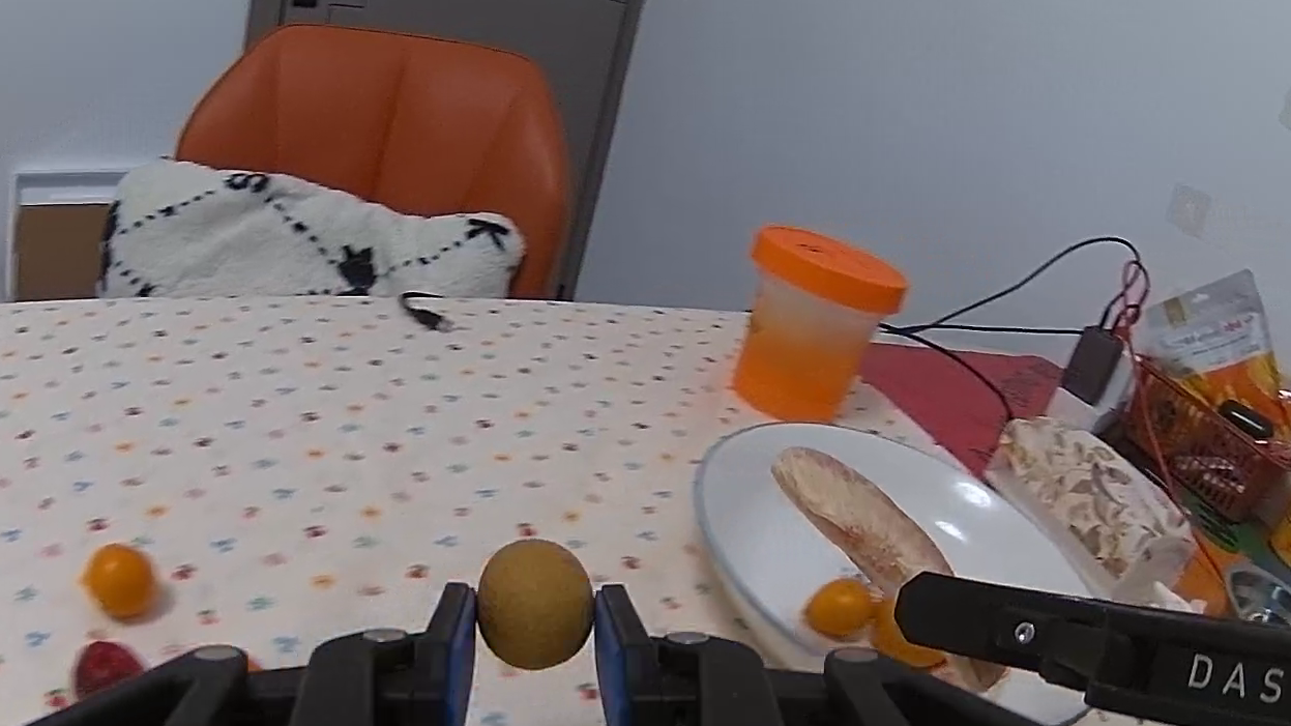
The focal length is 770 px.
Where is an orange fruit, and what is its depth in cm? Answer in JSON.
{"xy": [118, 577], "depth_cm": 22.8}
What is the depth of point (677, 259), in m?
1.611
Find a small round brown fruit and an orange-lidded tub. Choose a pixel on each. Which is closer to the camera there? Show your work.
Small round brown fruit: at (532, 590), depth ≈ 14.9 cm
Orange-lidded tub: at (825, 296), depth ≈ 42.8 cm
Depths: 14.9 < 42.8
Closer to the camera: small round brown fruit
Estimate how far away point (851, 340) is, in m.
0.451
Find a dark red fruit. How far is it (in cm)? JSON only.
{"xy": [100, 666], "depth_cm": 19.3}
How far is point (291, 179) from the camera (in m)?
0.802
